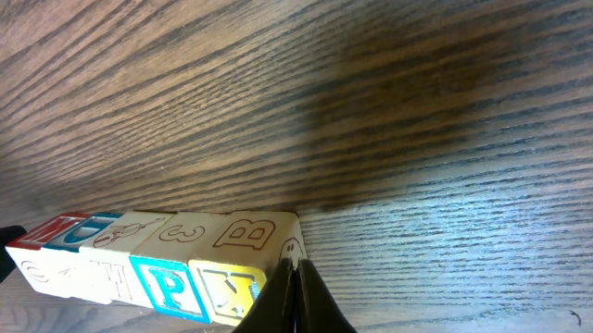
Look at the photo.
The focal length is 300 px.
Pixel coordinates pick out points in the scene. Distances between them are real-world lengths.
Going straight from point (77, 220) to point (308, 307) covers 15 cm.
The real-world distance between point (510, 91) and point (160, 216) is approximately 14 cm.
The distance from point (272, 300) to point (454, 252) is 7 cm.
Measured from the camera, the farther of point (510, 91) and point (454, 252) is point (454, 252).
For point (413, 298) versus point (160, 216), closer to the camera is point (413, 298).
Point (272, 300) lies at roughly 7 cm from the camera.
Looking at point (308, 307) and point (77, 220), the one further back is point (77, 220).
